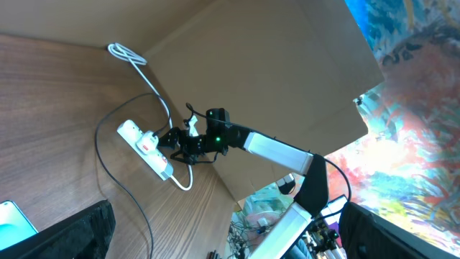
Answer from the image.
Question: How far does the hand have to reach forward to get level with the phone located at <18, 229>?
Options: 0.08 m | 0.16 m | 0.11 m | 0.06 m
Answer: 0.16 m

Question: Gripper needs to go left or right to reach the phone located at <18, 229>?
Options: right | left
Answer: left

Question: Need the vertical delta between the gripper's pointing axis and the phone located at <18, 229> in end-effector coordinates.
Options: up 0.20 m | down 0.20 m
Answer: down 0.20 m

